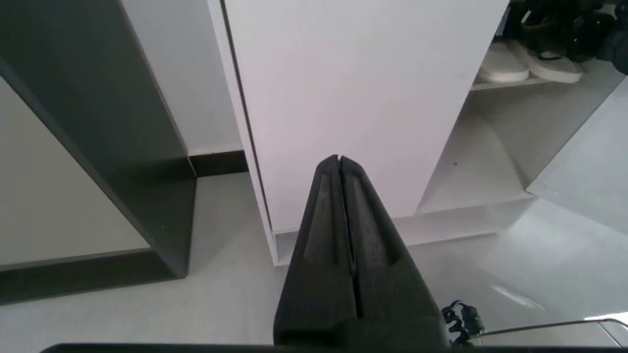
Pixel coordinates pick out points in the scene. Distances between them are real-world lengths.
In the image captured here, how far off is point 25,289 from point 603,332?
929mm

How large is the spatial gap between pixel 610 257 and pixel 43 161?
869 millimetres

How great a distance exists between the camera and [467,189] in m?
0.52

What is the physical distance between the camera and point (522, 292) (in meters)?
0.55

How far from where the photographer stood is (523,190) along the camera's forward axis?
51.8cm

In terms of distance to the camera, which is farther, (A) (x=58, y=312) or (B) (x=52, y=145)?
(A) (x=58, y=312)

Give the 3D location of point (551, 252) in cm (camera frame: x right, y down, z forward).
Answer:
(44.3, 13.2, 58.9)

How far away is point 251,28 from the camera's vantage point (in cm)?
23.8

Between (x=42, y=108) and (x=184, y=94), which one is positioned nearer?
(x=42, y=108)

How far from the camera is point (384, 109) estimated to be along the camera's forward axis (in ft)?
1.04

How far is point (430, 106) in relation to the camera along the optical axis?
1.061ft

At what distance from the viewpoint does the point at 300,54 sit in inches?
10.22

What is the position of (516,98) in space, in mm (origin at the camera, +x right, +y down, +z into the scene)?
(335, -136, 524)

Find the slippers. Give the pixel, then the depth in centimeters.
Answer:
(517, 66), 39.2 centimeters

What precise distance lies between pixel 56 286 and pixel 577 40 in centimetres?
82.3

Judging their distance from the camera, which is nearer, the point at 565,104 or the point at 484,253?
the point at 565,104

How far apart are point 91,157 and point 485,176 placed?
21.88 inches

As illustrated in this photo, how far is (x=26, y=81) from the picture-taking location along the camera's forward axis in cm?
24.9
